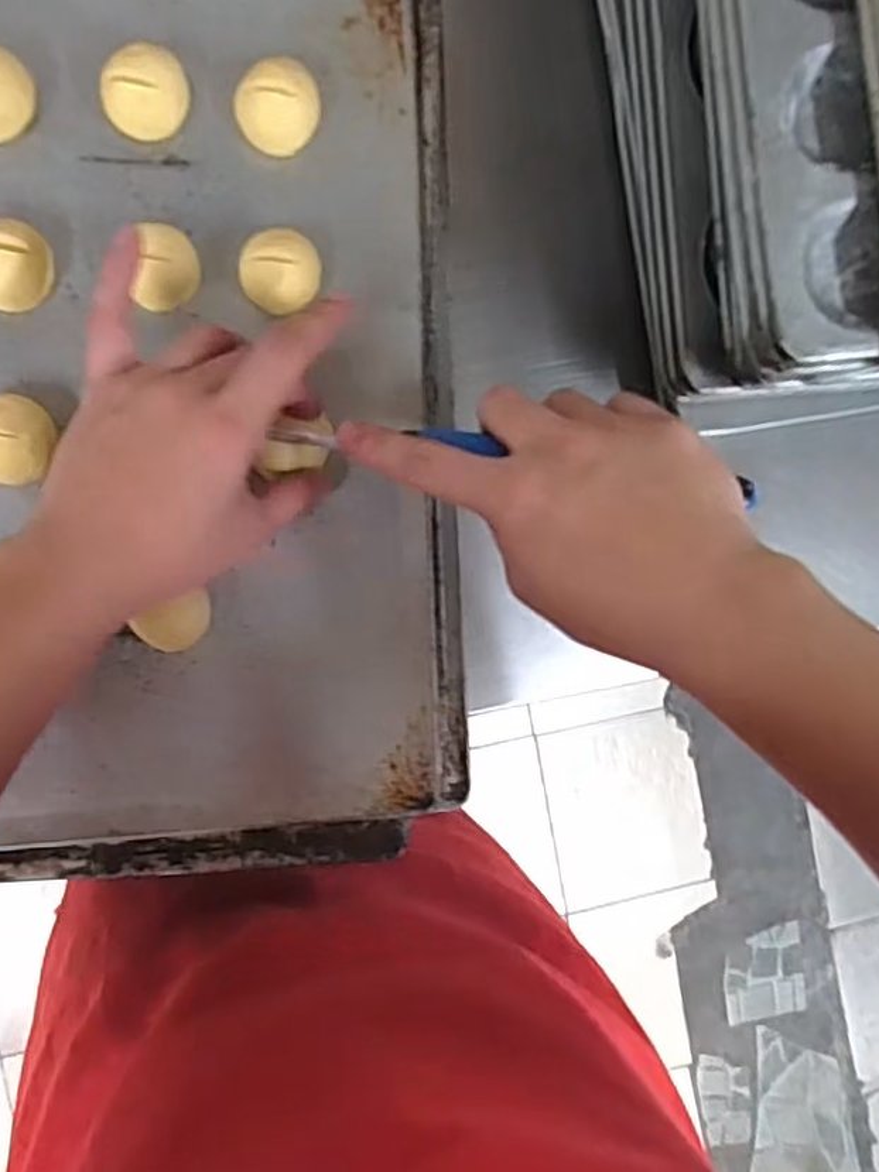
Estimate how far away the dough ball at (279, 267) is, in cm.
42.9
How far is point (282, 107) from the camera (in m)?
0.410
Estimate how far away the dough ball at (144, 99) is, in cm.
41.9
